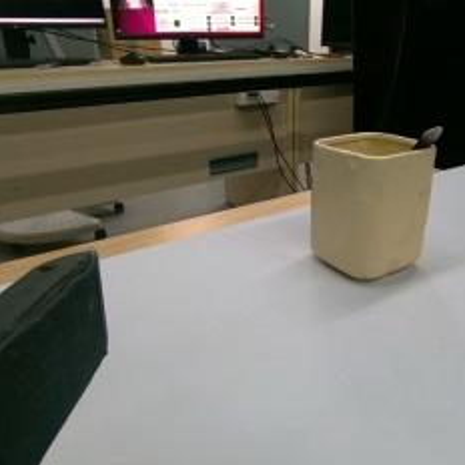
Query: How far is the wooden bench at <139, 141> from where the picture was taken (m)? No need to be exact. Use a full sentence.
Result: The wooden bench at <139, 141> is at a depth of 1.45 m.
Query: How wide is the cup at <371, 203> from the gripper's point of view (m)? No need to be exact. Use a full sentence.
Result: The cup at <371, 203> measures 0.10 m across.
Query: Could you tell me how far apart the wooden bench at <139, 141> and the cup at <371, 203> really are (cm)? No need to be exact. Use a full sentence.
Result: From the wooden bench at <139, 141> to the cup at <371, 203> it is 126 cm.
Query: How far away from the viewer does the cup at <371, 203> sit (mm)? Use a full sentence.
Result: The camera is separated from the cup at <371, 203> by 335 mm.
